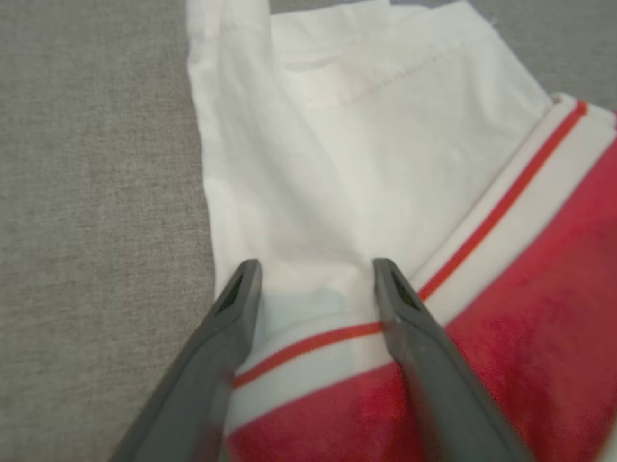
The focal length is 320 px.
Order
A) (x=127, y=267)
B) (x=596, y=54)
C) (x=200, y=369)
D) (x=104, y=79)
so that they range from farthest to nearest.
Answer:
(x=596, y=54), (x=104, y=79), (x=127, y=267), (x=200, y=369)

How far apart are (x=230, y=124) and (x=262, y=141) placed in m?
0.015

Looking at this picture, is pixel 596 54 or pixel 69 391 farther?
pixel 596 54

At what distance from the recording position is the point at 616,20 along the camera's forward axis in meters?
0.183

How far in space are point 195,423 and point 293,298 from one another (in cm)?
4.6

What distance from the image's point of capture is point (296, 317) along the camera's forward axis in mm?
97

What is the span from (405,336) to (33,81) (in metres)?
0.153

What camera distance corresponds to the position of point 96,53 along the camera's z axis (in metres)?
0.123

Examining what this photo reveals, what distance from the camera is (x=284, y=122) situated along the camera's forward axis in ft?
0.353

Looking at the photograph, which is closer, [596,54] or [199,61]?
[199,61]

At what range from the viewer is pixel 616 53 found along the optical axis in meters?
0.168

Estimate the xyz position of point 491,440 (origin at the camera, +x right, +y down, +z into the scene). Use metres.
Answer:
(0.032, 0.037, 0.050)

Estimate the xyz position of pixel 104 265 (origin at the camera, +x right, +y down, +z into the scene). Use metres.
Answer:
(-0.062, 0.011, 0.098)

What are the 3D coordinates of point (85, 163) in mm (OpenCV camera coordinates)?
(-74, -22, 108)

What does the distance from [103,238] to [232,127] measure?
0.185 ft

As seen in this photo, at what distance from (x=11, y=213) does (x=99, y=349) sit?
52 millimetres

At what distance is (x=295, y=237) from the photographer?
106mm

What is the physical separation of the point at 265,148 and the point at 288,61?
0.046 meters

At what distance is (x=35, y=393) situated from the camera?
85 mm

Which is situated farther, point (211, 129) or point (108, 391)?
point (211, 129)

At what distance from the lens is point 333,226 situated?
0.340 feet

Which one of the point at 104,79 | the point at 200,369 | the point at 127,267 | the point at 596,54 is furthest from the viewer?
the point at 596,54

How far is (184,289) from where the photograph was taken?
98mm
